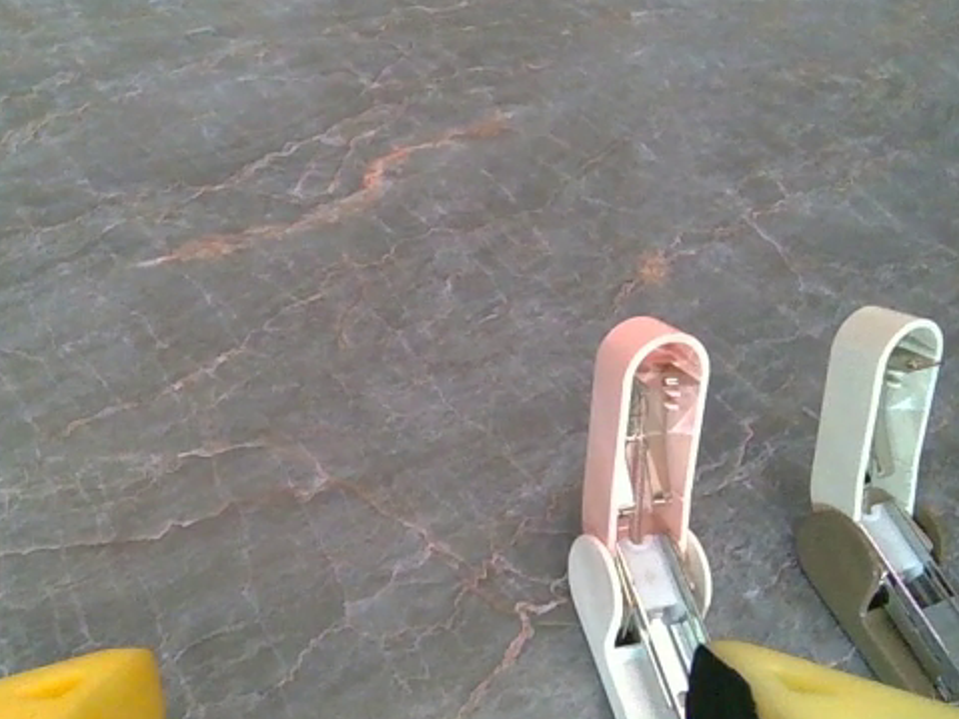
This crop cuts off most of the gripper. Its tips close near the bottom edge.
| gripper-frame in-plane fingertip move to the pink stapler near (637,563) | right: 0.05 m and down: 0.05 m |
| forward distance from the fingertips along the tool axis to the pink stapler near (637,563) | 0.09 m |
